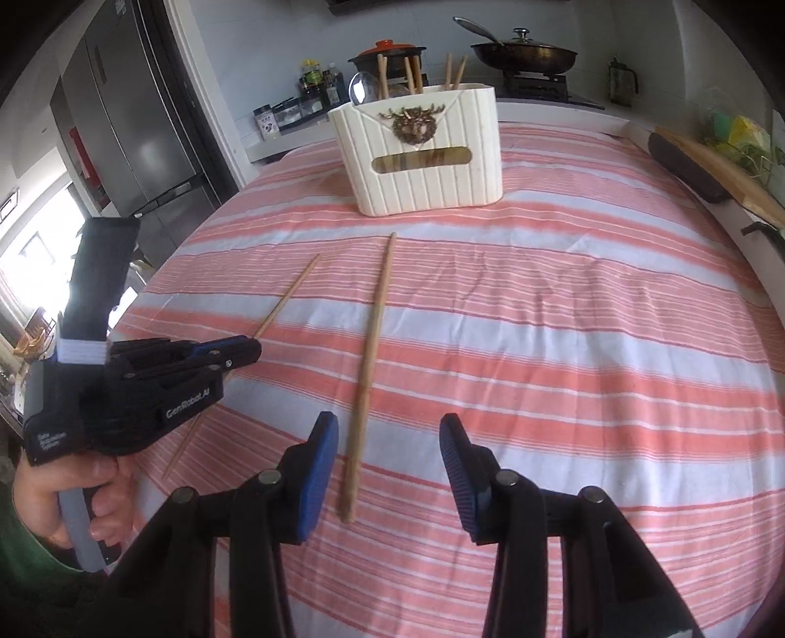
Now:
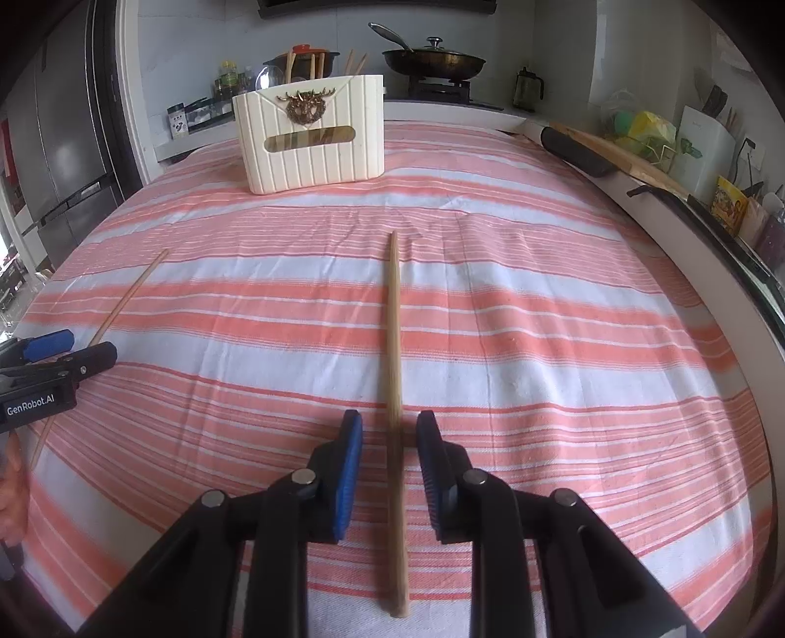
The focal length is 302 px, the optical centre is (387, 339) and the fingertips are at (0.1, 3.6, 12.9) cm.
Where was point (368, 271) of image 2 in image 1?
[500, 338]
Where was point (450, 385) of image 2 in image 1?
[568, 482]
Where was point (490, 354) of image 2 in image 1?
[610, 449]
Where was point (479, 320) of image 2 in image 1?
[604, 406]
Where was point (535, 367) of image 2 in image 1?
[645, 465]
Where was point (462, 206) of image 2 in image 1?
[589, 249]
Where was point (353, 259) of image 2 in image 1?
[484, 320]
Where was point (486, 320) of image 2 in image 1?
[611, 408]
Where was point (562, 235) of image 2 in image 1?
[684, 287]
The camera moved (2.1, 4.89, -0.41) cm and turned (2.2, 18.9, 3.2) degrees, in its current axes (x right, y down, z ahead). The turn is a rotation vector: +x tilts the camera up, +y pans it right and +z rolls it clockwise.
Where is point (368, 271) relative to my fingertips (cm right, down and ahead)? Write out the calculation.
Same point in image 1: (500, 338)
Lens distortion: small
With the camera's turn undone = (500, 338) rotated by (-2.2, -18.9, -3.2) degrees = (396, 346)
Shift in y = 346 - 271 = 75 px
Pixels from centre = 346 - 339 = 7 px
Depth = (focal length × move down - pixels from centre × move ahead) / shift = (302 × 4.89 - 7 × (-0.41)) / 75 = (1476.78 - (-2.87)) / 75 = 1479.65 / 75 = 19.7 cm
Right of the camera = (x - centre x) × depth / focal length = (368 - 387) × 19.7 / 302 = -1.2 cm
Down from the camera = (y - centre y) × depth / focal length = (271 - 339) × 19.7 / 302 = -4.4 cm
From the fingertips = (right, down, depth) - fingertips = (-1.2, -4.4, 19.7) - (0.1, 3.6, 12.9) = (-1.3, -8.0, 6.8) cm
Between the fingers? no
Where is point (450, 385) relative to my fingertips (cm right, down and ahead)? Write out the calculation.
Same point in image 1: (568, 482)
Lens distortion: too large to triangulate
Depth by eye ≈ 14.0 cm
Right of the camera = (x - centre x) × depth / focal length = (450 - 387) × 14.0 / 302 = 2.9 cm
Down from the camera = (y - centre y) × depth / focal length = (385 - 339) × 14.0 / 302 = 2.1 cm
From the fingertips = (right, down, depth) - fingertips = (2.9, 2.1, 14.0) - (0.1, 3.6, 12.9) = (2.8, -1.5, 1.1) cm
Between the fingers? maybe
